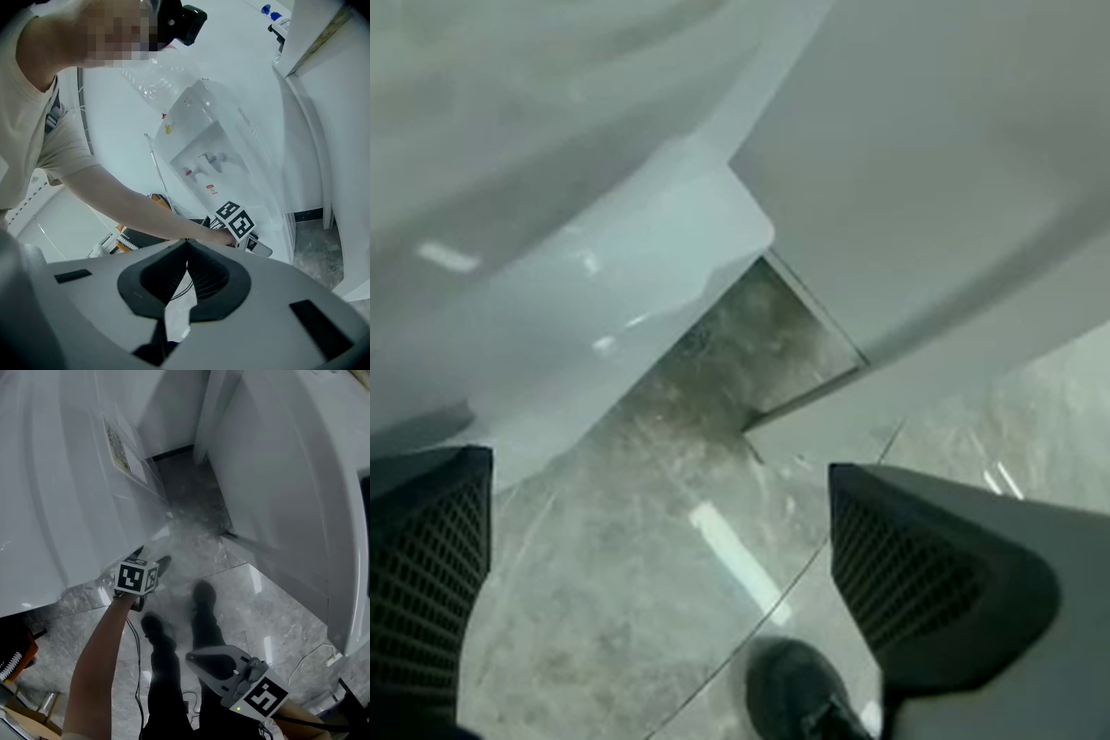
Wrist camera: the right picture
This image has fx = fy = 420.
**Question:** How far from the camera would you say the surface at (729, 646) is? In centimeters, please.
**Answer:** Its depth is about 44.3 centimeters.

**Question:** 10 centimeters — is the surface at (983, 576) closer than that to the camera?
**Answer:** yes

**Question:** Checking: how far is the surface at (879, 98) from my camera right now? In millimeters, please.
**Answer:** The depth is 256 millimeters.

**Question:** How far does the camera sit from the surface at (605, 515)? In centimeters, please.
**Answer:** Depth: 42.6 centimeters.

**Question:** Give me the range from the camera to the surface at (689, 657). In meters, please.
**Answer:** It's about 0.418 meters away.

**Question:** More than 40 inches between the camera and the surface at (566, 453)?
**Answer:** no

